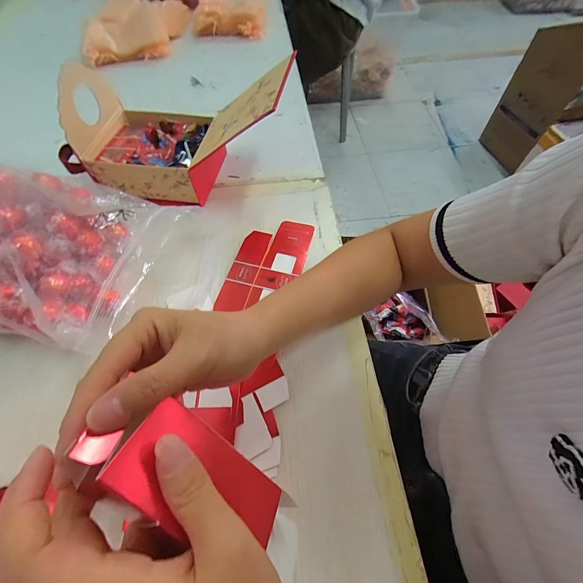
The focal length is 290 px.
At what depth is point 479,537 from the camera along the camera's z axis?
0.257 metres

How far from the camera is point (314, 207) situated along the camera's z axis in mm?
391

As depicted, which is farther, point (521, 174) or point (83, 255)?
point (83, 255)

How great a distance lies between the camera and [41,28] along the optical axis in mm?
618

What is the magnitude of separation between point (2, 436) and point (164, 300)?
0.599ft

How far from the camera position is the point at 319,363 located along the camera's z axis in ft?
0.959

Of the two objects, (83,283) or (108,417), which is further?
(83,283)

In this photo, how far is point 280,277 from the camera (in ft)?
1.084

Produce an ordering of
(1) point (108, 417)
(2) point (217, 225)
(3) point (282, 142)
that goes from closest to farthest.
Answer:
(1) point (108, 417) → (2) point (217, 225) → (3) point (282, 142)

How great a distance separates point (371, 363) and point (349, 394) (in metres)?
0.039

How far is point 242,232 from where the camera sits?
375mm

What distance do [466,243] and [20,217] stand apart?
15.49 inches

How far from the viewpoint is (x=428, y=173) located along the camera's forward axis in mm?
1489

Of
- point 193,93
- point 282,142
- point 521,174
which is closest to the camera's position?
point 521,174

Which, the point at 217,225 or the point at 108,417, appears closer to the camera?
the point at 108,417

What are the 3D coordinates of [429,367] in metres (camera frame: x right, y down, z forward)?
(0.195, 0.108, 0.414)

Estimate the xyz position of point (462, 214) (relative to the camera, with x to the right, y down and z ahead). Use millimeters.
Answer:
(144, -65, 247)

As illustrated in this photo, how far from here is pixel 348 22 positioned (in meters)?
1.196

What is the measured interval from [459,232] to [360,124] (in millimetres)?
1691

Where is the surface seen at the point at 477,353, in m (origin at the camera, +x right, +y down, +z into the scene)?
(0.214, 0.071, 0.338)

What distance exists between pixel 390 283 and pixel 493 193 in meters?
0.113

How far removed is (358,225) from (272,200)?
1.009 metres

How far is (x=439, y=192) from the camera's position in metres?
1.444
